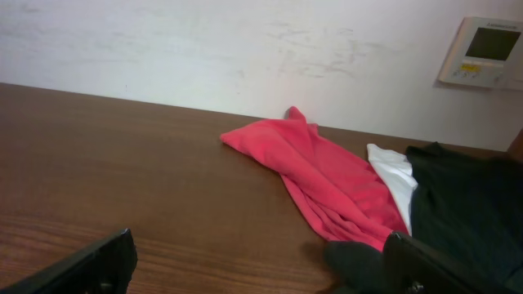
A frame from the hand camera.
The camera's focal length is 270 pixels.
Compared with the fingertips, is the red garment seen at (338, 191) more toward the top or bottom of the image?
top
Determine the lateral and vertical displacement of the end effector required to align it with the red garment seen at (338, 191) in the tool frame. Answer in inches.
right 4.2 in / down 5.4 in
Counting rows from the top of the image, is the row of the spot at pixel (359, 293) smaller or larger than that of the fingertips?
larger
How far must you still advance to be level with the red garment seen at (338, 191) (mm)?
233 mm
